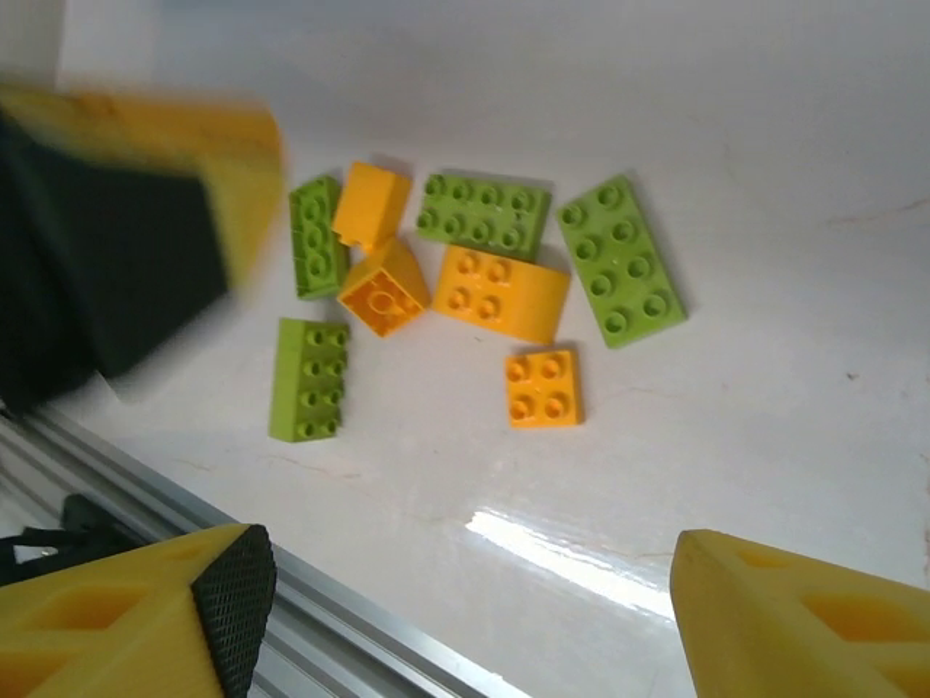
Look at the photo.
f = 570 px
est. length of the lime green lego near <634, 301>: 2.4 inches
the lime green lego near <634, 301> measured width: 1.2 inches
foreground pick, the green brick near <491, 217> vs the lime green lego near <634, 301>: the lime green lego
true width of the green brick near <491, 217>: 1.2 inches
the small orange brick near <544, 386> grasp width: 1.3 inches
